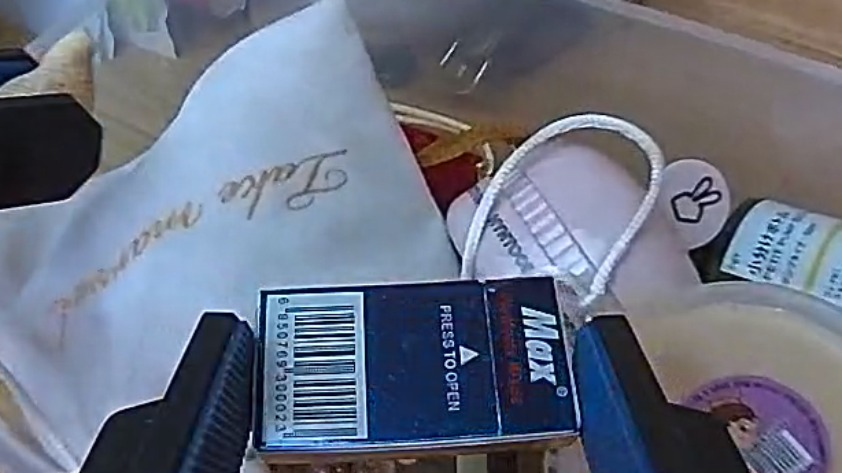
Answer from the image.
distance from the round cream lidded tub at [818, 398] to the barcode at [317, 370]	9cm
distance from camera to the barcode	12cm
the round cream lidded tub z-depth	13cm
